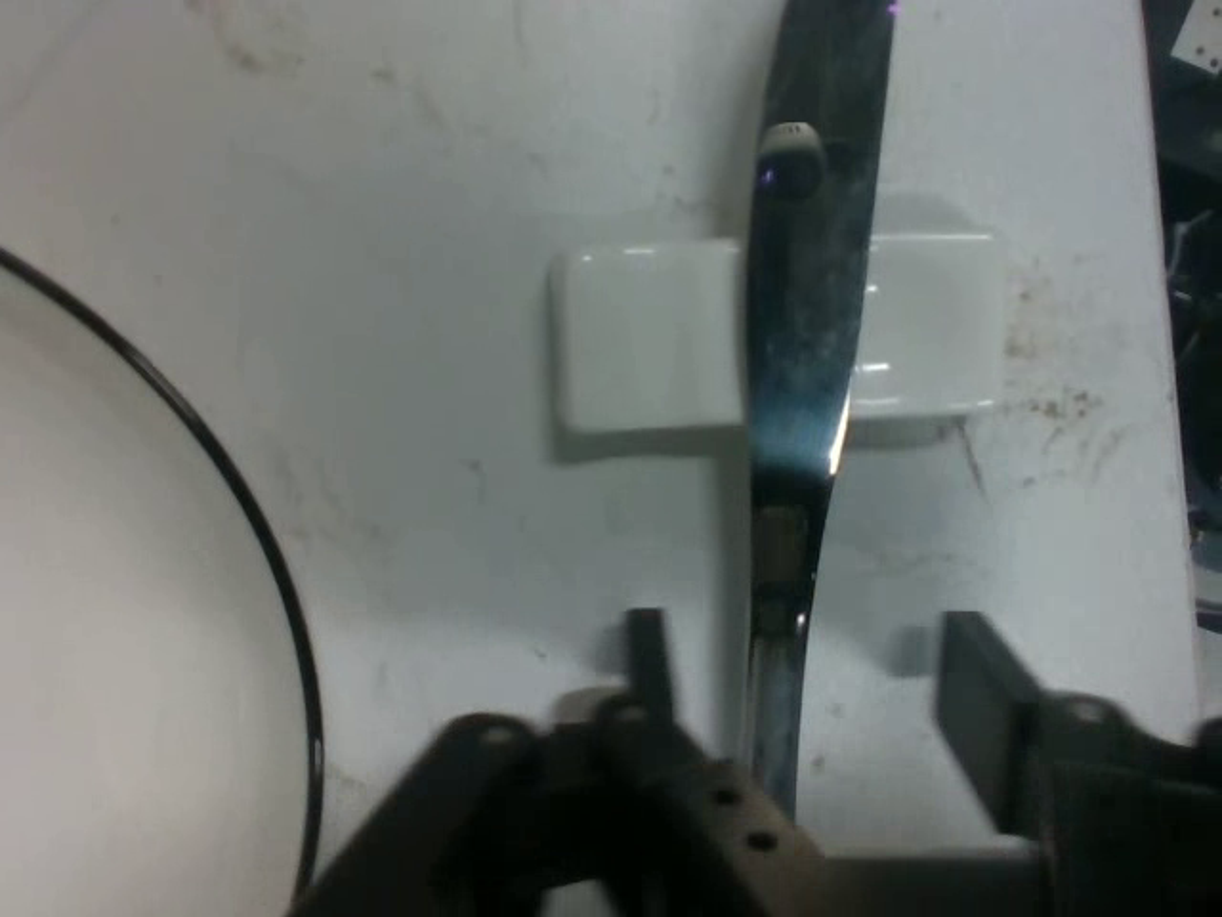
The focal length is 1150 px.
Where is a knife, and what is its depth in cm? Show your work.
Position in the image: (825, 100)
Endpoints: (749, 397), (846, 408)
Span in the image = sqrt((846 - 749)**2 + (408 - 397)**2) = 98 px
Actual span ~ 1.5 cm
Distance = focal length * actual span / span in the image = 1150 * 1.5 / 98 = 17.6 cm
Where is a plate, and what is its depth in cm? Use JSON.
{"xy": [163, 721], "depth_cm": 20.6}
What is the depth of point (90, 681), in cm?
20.5
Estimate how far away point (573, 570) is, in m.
0.206
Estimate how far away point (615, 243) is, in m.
0.198
